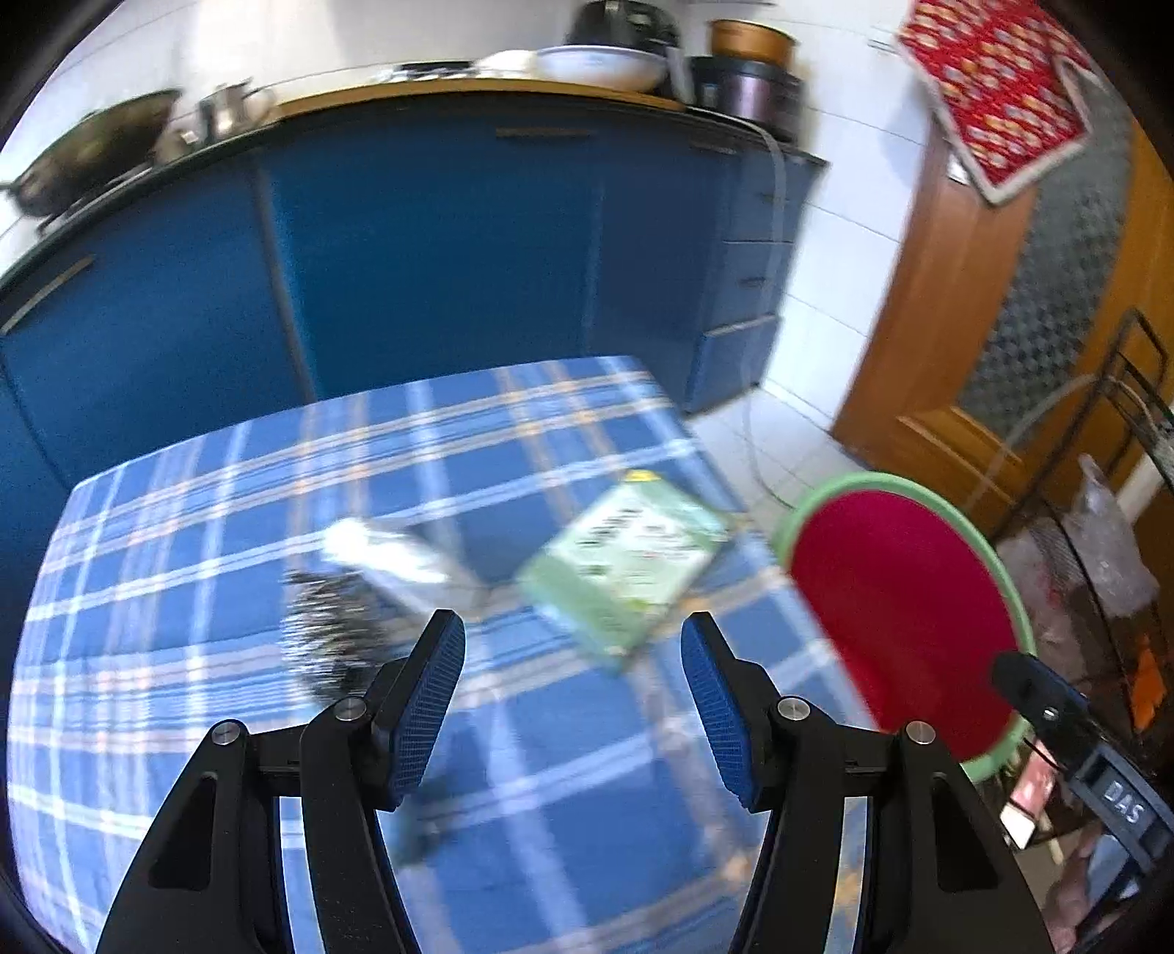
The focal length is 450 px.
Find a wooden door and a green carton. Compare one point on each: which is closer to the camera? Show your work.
Wooden door: at (946, 330), depth: about 75.6 cm
Green carton: at (624, 565), depth: about 18.9 cm
Compare the depths: 18.9 < 75.6
Answer: green carton
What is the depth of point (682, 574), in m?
0.188
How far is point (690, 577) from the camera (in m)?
0.189
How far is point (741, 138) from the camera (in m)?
0.629
